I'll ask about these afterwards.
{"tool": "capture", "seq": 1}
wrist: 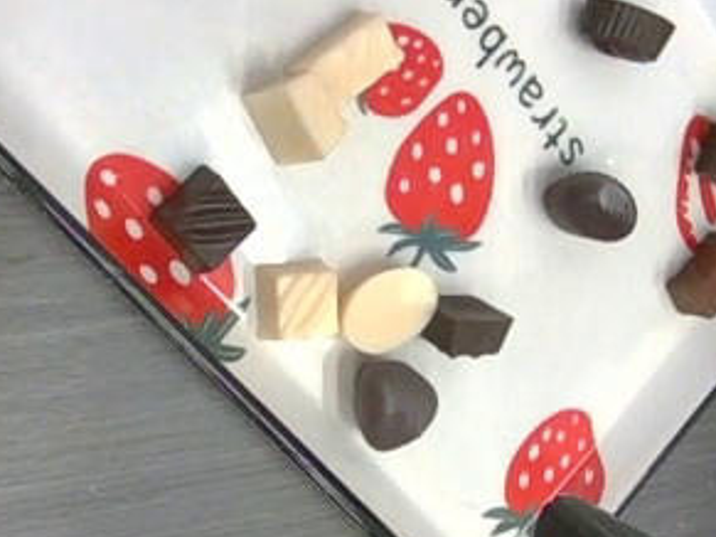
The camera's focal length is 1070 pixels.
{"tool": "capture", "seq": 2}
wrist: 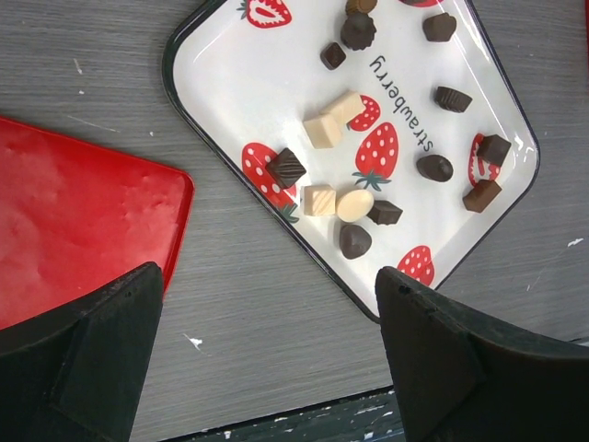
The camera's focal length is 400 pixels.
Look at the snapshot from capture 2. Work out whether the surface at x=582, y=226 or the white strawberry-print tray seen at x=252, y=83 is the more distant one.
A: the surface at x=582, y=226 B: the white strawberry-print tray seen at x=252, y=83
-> A: the surface at x=582, y=226
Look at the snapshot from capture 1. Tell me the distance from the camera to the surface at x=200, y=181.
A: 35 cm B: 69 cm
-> A: 35 cm
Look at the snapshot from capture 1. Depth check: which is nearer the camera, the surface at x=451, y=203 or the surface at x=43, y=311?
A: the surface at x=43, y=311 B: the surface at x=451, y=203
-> A: the surface at x=43, y=311
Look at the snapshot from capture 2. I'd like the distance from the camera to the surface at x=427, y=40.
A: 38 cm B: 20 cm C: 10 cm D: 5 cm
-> A: 38 cm
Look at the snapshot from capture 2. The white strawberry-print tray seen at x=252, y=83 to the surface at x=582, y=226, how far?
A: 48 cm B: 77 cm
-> A: 48 cm
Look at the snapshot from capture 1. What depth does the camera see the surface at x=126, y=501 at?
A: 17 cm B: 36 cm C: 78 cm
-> B: 36 cm
